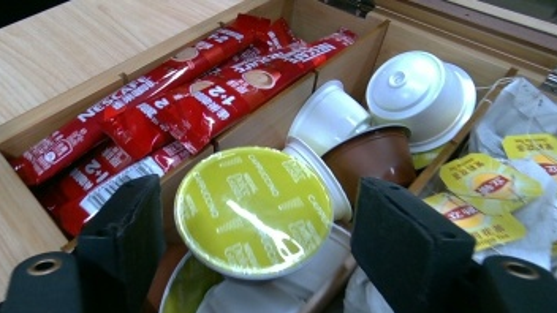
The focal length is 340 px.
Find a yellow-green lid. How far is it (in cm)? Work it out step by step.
Pixel: (252, 201)
Opposite edges: (174, 213), (331, 213)
Apparent size = 331 - 174 = 157 px
Physical size ≈ 4.9 cm
Depth = focal length * physical size / apparent size = 340 * 4.9 / 157 = 10.6 cm
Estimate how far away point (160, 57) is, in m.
0.181
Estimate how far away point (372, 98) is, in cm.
18.0
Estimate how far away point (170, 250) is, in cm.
13.7
